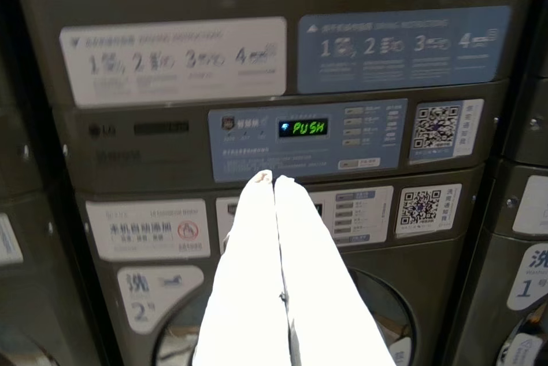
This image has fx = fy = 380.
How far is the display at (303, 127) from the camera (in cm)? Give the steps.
True span ~ 6.8 cm
Edges: (279, 129), (327, 126)
Apparent span = sqrt((327 - 279)**2 + (129 - 126)**2) = 48 px
Depth = focal length * true span / apparent span = 380 * 6.8 / 48 = 53.8 cm
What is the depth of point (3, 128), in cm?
53.7
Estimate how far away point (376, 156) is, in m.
0.559
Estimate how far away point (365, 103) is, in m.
0.519
